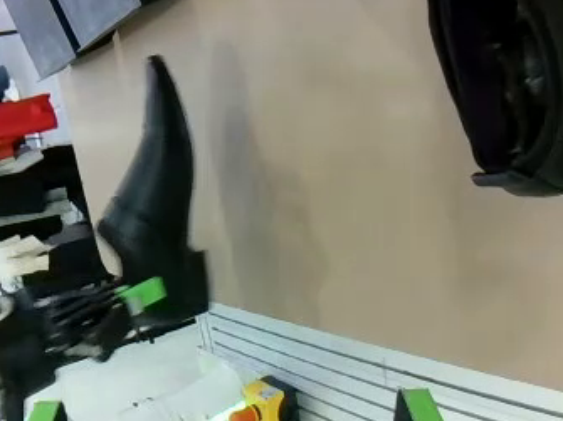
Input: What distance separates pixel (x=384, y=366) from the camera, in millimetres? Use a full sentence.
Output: From the lens, pixel (x=384, y=366) is about 746mm away.
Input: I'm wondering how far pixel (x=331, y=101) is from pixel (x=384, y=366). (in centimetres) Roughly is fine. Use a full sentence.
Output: Measured in 3D, the distance from pixel (x=384, y=366) to pixel (x=331, y=101) is 38cm.
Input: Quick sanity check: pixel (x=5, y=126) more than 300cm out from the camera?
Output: No.
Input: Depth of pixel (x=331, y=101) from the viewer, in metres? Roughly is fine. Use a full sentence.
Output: The distance from the camera to pixel (x=331, y=101) is 0.50m.
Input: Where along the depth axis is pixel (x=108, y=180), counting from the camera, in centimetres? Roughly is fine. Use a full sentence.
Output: Pixel (x=108, y=180) sits 99cm from the camera.
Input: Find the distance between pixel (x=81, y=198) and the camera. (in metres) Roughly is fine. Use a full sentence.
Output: The distance from the camera to pixel (x=81, y=198) is 2.16m.
